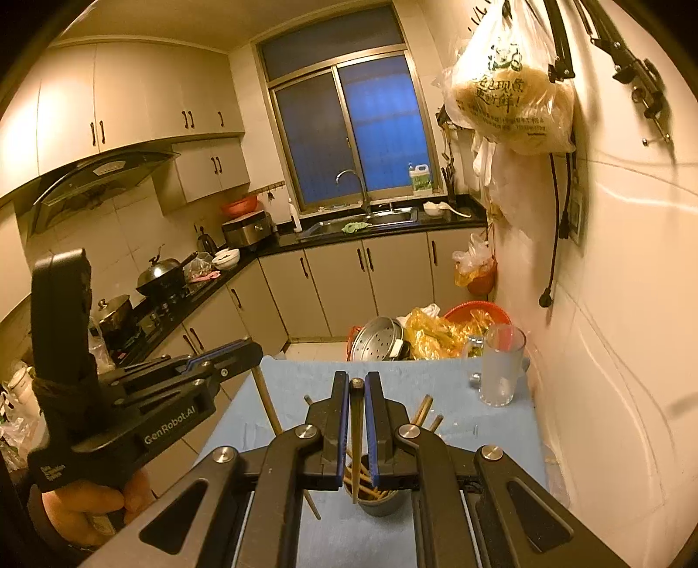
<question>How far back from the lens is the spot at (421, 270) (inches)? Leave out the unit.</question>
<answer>57.9</answer>
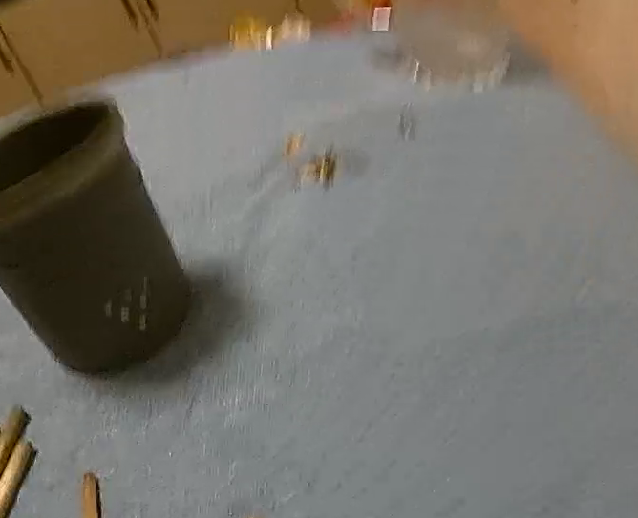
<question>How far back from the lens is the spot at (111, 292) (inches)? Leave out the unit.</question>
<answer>8.8</answer>
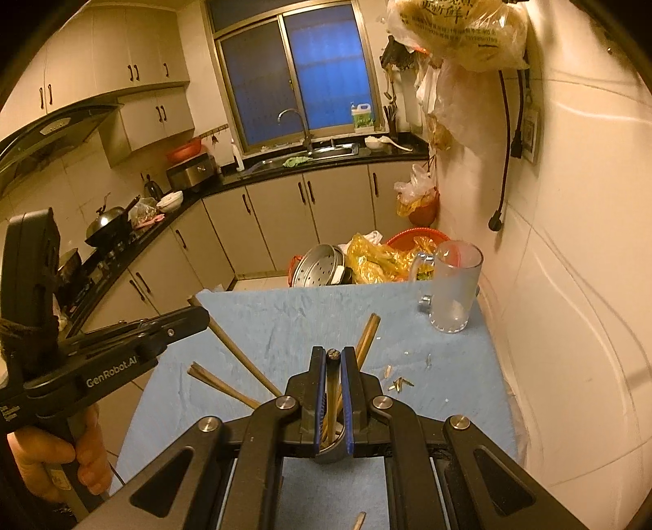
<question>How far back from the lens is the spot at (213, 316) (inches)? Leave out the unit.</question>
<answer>21.8</answer>
